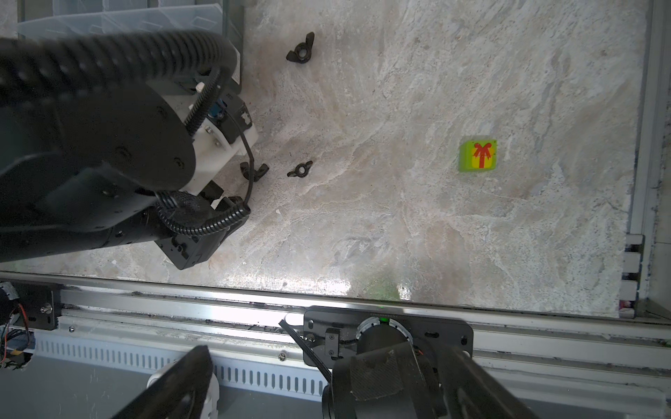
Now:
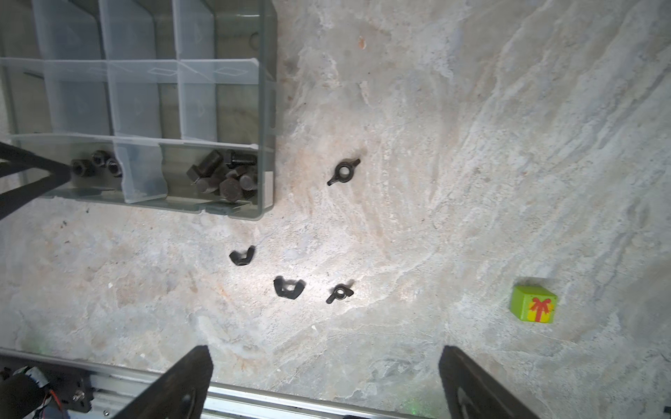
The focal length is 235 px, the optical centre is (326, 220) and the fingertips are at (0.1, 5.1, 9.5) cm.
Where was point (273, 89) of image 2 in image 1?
out of view
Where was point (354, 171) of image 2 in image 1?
[311, 52]
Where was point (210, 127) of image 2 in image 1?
[185, 16]
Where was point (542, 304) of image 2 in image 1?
[483, 150]
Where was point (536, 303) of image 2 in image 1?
[479, 149]
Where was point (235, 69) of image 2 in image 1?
out of view
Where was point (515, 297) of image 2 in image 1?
[462, 155]
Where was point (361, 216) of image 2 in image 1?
[319, 93]
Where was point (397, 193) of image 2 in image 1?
[350, 69]
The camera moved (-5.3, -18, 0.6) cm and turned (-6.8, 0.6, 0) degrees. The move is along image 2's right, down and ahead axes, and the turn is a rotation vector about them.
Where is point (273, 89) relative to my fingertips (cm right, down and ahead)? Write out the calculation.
Same point in image 1: out of view, so can't triangulate
Depth: about 24.6 cm
Right of the camera: about -5.6 cm
Down from the camera: about -12.8 cm
From the fingertips = (right, down, depth) - fingertips = (-5.6, -12.8, 24.6) - (0.1, 5.1, 9.5) = (-5.7, -17.9, 15.1) cm
Would closing now pinch that exact spot? no
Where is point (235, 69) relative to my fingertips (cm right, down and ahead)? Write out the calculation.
Same point in image 1: out of view, so can't triangulate
Depth: about 23.1 cm
Right of the camera: about -9.0 cm
Down from the camera: about -13.9 cm
From the fingertips = (right, down, depth) - fingertips = (-9.0, -13.9, 23.1) - (0.1, 5.1, 9.5) = (-9.1, -19.0, 13.6) cm
Would closing now pinch that exact spot? no
